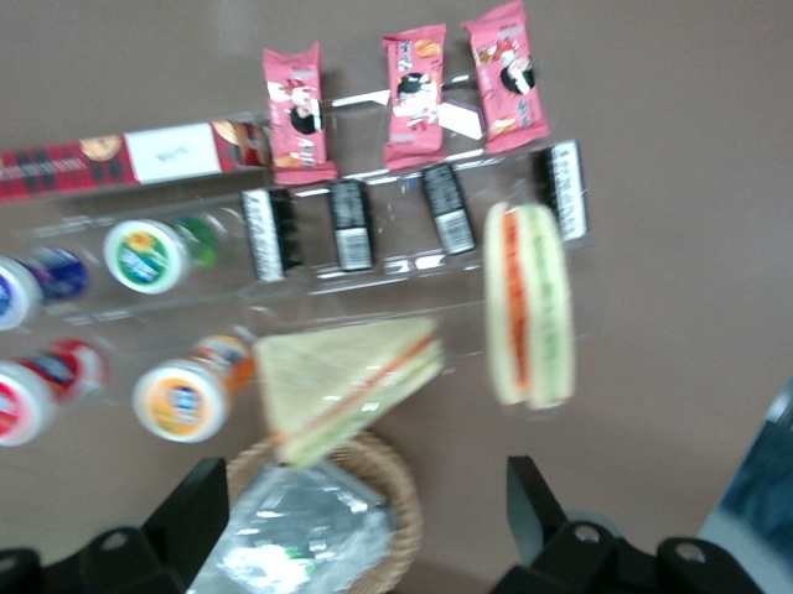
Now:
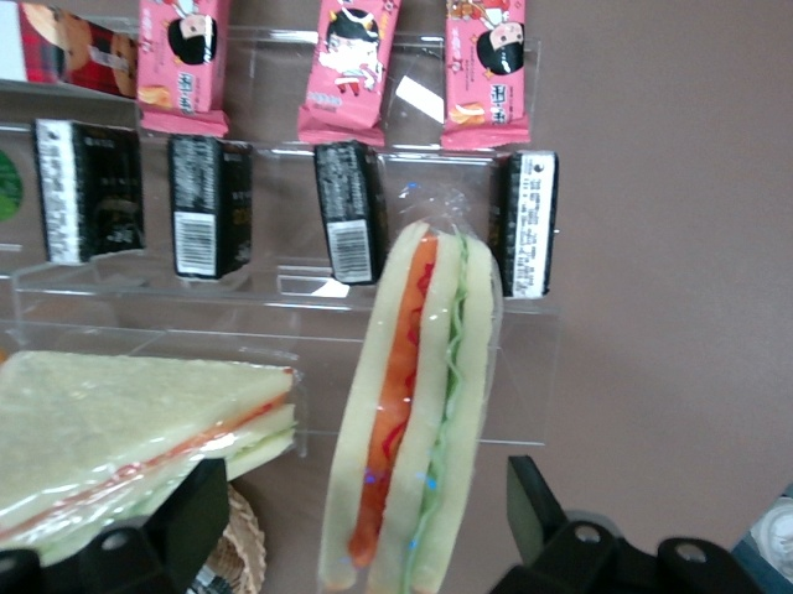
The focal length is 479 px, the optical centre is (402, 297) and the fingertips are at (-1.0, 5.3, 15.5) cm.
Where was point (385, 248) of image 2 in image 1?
[477, 224]
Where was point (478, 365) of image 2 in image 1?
[560, 277]
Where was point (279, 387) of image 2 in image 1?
[427, 328]
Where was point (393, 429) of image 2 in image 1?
[520, 322]
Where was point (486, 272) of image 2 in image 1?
[549, 223]
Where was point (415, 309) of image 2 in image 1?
[512, 254]
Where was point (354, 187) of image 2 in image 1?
[452, 190]
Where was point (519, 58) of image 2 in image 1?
[532, 79]
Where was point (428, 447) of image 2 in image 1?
[543, 326]
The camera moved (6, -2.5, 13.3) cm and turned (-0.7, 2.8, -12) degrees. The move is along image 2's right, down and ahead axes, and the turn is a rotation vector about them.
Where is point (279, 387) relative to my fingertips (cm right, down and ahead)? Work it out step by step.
In image 1: (427, 328)
Lens distortion: small
Corrected for the turn = (427, 328) rotated by (0.7, -2.8, 12) degrees = (397, 324)
Disparity in x = 397 − 279 = 118 px
Pixels from centre = 397 − 402 = -5 px
Depth = (focal length × move right − pixels from centre × move ahead) ÷ disparity = (479 × 6 − (-5) × 13.3) ÷ 118 = (2874 − (-66.5)) ÷ 118 = 2940.5 ÷ 118 = 24.9 cm
Right of the camera = (x − centre x) × depth ÷ focal length = (279 − 402) × 24.9 ÷ 479 = -6.4 cm
Down from the camera = (y − centre y) × depth ÷ focal length = (387 − 297) × 24.9 ÷ 479 = 4.7 cm
From the fingertips = (right, down, depth) − fingertips = (-6.4, 4.7, 24.9) − (-1.0, 5.3, 15.5) = (-5.4, -0.6, 9.4) cm
Is that point where the fingertips would close? no
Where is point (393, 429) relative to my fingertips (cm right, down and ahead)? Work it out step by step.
In image 1: (520, 322)
Lens distortion: small
Corrected for the turn = (520, 322) rotated by (0.7, -2.8, 12) degrees = (488, 337)
Disparity in x = 488 − 393 = 95 px
Pixels from centre = 488 − 402 = 86 px
Depth = (focal length × move right − pixels from centre × move ahead) ÷ disparity = (479 × 6 − 86 × 13.3) ÷ 95 = (2874 − 1143.8) ÷ 95 = 1730.2 ÷ 95 = 18.2 cm
Right of the camera = (x − centre x) × depth ÷ focal length = (393 − 402) × 18.2 ÷ 479 = -0.3 cm
Down from the camera = (y − centre y) × depth ÷ focal length = (429 − 297) × 18.2 ÷ 479 = 5.0 cm
From the fingertips = (right, down, depth) − fingertips = (-0.3, 5.0, 18.2) − (-1.0, 5.3, 15.5) = (0.7, -0.3, 2.7) cm
Is that point where the fingertips would close? no
